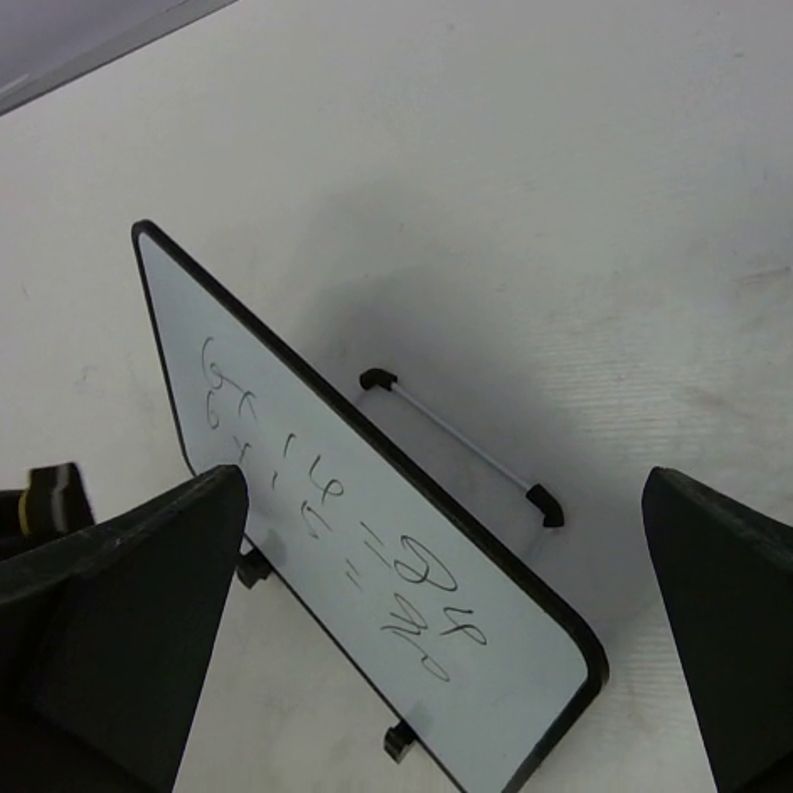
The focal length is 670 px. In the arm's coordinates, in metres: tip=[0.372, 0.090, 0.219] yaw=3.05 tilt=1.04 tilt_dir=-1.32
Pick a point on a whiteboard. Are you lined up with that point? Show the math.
Whiteboard: at (475, 654)
Spot straight below the gripper: (651, 454)
Error right in the picture ≈ -0.045 m
Error up in the picture ≈ -0.076 m
Picture right, in the arm's axes = (cos(yaw), sin(yaw)) = (cos(3.05), sin(3.05)) = (-0.996, 0.091)
Picture up, in the arm's axes = (-sin(yaw), cos(yaw)) = (-0.091, -0.996)
Move = error right · picture right + error up · picture up = -0.045 · (-0.996, 0.091) + (-0.076) · (-0.091, -0.996) = (0.052, 0.072) m
Goal = tip + move = (0.372, 0.090) + (0.052, 0.072) = (0.424, 0.162) m
Length of the move = √(0.052² + 0.072²) = 0.089 m
Lined up (within 0.02 m)? 0.089 ≥ 0.02, so no
